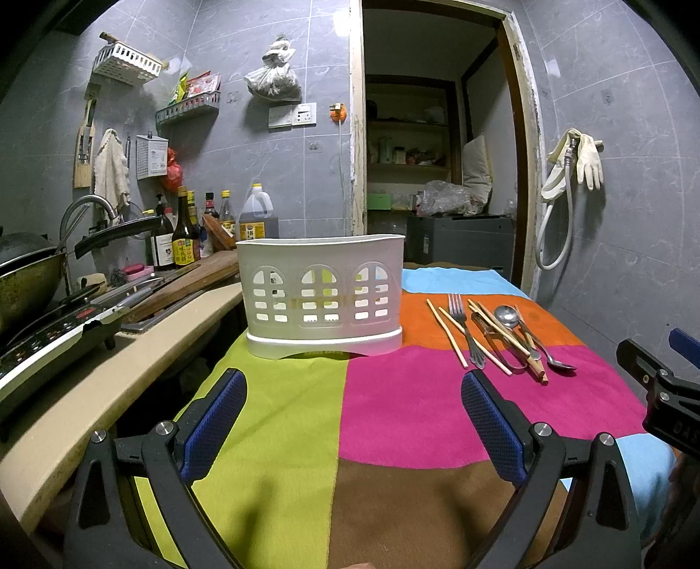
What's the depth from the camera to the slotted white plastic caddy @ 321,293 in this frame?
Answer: 11 inches
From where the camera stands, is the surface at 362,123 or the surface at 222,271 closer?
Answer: the surface at 222,271
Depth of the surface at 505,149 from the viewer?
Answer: 48 inches
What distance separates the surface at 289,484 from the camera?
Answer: 5 inches
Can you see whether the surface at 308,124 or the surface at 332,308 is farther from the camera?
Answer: the surface at 308,124
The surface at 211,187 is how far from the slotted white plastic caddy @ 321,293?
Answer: 34 inches
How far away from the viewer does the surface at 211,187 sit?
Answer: 34 inches
